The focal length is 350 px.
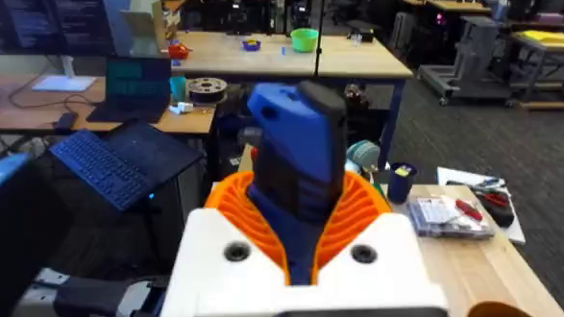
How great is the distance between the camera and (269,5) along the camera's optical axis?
369.3 centimetres

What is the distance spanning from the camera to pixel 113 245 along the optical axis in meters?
1.977

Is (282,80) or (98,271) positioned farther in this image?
(282,80)

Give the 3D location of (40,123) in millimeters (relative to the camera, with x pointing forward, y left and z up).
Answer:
(1486, 1006, 147)

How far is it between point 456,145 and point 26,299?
10.187ft

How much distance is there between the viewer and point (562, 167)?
2.722 metres

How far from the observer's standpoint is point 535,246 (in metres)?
2.019

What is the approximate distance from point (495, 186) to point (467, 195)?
1.852 ft

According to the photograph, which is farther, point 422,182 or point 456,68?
point 456,68

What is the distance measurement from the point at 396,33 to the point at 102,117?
13.895 feet

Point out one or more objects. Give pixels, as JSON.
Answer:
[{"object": "clear box", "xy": [448, 216]}]

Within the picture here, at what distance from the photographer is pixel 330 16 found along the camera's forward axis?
18.181ft

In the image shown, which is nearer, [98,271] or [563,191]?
[98,271]

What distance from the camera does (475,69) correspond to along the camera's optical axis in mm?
3750

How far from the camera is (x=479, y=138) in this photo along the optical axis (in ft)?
10.084

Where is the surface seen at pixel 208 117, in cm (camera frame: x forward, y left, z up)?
(159.9, 33.0, 18.6)

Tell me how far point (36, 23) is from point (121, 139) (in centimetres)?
95.4

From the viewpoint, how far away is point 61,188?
2.354 meters
